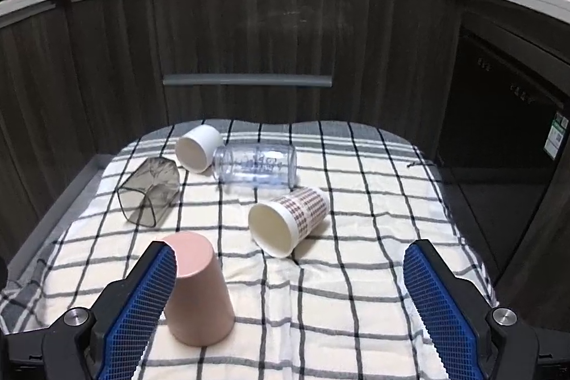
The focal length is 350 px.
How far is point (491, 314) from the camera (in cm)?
7.4
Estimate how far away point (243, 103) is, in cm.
121.1
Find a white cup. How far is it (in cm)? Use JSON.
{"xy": [194, 150], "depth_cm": 56.4}
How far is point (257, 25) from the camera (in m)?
1.063
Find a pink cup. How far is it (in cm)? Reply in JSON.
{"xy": [200, 309], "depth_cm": 28.9}
